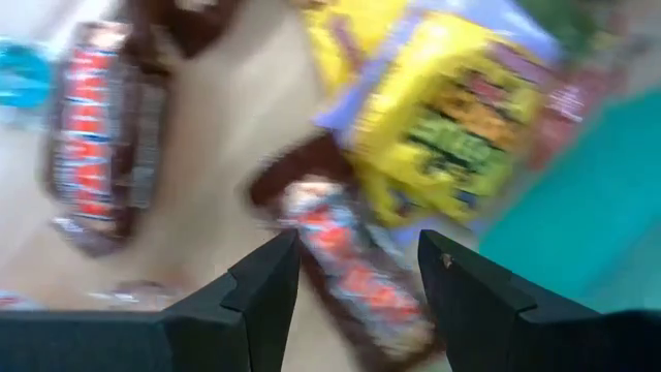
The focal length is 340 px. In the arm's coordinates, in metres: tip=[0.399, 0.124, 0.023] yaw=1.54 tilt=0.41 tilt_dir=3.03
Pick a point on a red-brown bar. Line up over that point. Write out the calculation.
Red-brown bar: pixel (356, 281)
Going straight down, the gripper lands at: (361, 245)
Offset right in the picture ≈ -0.002 m
Offset up in the picture ≈ -0.012 m
Picture right, in the arm's axes = (cos(yaw), sin(yaw)) = (cos(1.54), sin(1.54)) = (0.031, 1.000)
Picture up, in the arm's axes = (-sin(yaw), cos(yaw)) = (-1.000, 0.031)
Move = offset right · picture right + offset up · picture up = -0.002 · (0.031, 1.000) + (-0.012) · (-1.000, 0.031) = (0.012, -0.002) m
Target = tip + move = (0.399, 0.124) + (0.012, -0.002) = (0.411, 0.122) m
Distance to move = √(0.012² + (-0.002)²) = 0.012 m
Lined up to begin with (within 0.02 m)? 0.012 < 0.02, so yes
